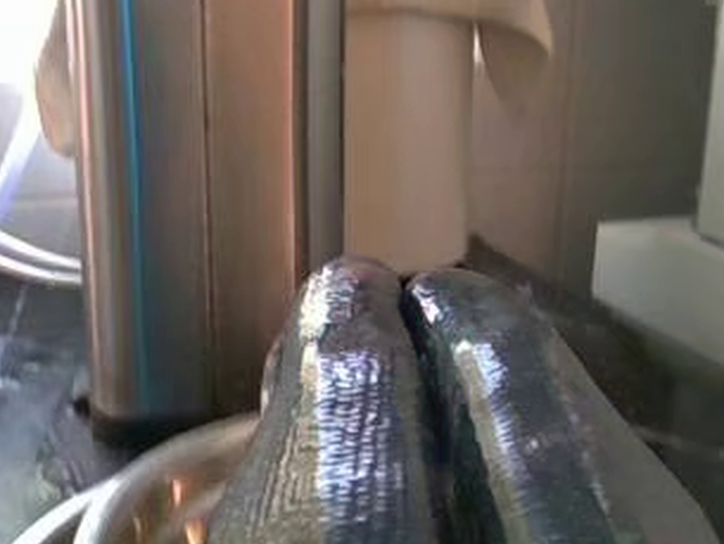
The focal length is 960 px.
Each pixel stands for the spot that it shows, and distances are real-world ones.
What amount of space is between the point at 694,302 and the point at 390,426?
0.527 metres

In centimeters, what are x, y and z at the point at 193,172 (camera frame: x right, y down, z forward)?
(-6.4, -3.8, 35.9)

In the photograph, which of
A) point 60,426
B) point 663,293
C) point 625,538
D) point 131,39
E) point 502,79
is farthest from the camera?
point 663,293

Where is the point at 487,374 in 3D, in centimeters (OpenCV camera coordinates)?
(0.9, 0.8, 7.3)

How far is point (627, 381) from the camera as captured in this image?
459 mm

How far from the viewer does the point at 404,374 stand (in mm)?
73

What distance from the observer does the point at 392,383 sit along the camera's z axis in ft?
0.229

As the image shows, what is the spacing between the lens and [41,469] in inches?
14.10

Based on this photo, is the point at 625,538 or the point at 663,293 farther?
the point at 663,293

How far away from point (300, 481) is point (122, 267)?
31.9cm

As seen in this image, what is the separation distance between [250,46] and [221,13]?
1.6 cm

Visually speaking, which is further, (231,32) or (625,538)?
(231,32)

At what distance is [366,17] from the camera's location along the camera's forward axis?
18.10 inches

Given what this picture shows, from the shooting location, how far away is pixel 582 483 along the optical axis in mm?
63

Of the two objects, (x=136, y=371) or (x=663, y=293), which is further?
(x=663, y=293)

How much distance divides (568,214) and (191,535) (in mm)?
525

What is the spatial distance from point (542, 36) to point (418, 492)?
17.53 inches

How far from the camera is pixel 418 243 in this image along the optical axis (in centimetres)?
51.4

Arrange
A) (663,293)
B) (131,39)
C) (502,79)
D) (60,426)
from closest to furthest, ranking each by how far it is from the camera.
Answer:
(131,39) → (60,426) → (502,79) → (663,293)

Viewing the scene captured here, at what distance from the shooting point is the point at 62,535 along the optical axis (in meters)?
0.261

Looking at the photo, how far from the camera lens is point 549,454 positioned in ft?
0.213

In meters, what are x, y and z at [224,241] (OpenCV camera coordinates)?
(-0.054, -0.012, 0.368)
